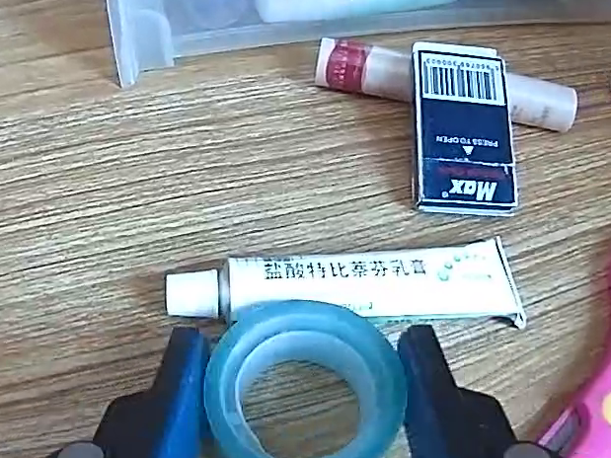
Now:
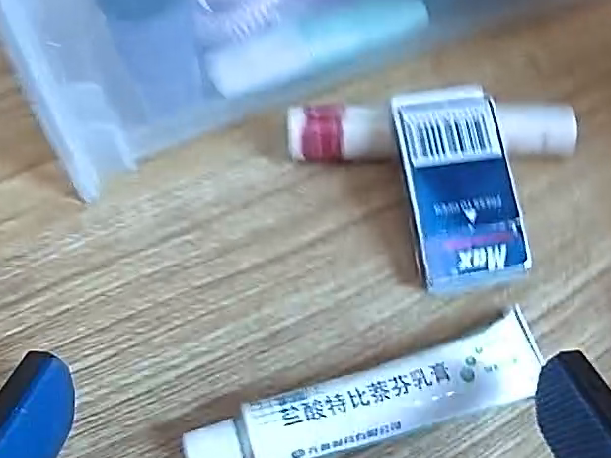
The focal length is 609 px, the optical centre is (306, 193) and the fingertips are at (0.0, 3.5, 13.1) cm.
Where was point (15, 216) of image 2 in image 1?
[51, 87]
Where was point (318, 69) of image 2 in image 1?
[354, 15]
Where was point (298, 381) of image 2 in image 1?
[284, 254]
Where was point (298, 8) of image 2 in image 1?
out of view
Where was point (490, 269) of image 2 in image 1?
[478, 200]
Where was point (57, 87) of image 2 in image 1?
out of view
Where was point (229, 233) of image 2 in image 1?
[246, 131]
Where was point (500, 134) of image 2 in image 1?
[506, 90]
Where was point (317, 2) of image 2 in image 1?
out of view
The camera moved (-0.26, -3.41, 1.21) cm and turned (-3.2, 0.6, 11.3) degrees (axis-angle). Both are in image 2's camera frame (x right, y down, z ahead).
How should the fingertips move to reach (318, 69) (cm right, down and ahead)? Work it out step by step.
Match in image 1: (354, 15)
Lens distortion: small
Corrected for the turn = (354, 15) rotated by (3.2, -0.6, -11.3) degrees = (309, -28)
Shift in y = -28 - 69 = -97 px
Pixels from centre = -28 - 193 = -221 px
Depth = (focal length · move down - pixels from centre · move ahead) / shift = (609 · (-3.41) - (-221) · 1.21) / (-97) = (-2076.69 - (-267.41)) / (-97) = -1809.28 / (-97) = 18.7 cm
Right of the camera = (x - centre x) · depth / focal length = (318 - 306) · 18.7 / 609 = 0.4 cm
Down from the camera = (y - centre y) · depth / focal length = (69 - 193) · 18.7 / 609 = -3.8 cm
Offset = (right, down, depth) - fingertips = (0.4, -3.8, 18.7) - (0.0, 3.5, 13.1) = (0.4, -7.3, 5.6) cm
Would closing now pinch that exact spot? no
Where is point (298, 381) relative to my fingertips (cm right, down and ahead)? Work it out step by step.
Match in image 1: (284, 254)
Lens distortion: small
Corrected for the turn = (284, 254) rotated by (3.2, -0.6, -11.3) degrees = (287, 224)
Shift in y = 224 - 381 = -157 px
Pixels from centre = 224 - 193 = 31 px
Depth = (focal length · move down - pixels from centre · move ahead) / shift = (609 · (-3.41) - 31 · 1.21) / (-157) = (-2076.69 - 37.51) / (-157) = -2114.2 / (-157) = 13.5 cm
Right of the camera = (x - centre x) · depth / focal length = (298 - 306) · 13.5 / 609 = -0.2 cm
Down from the camera = (y - centre y) · depth / focal length = (381 - 193) · 13.5 / 609 = 4.2 cm
Offset = (right, down, depth) - fingertips = (-0.2, 4.2, 13.5) - (0.0, 3.5, 13.1) = (-0.2, 0.7, 0.4) cm
Would closing now pinch that exact spot? yes
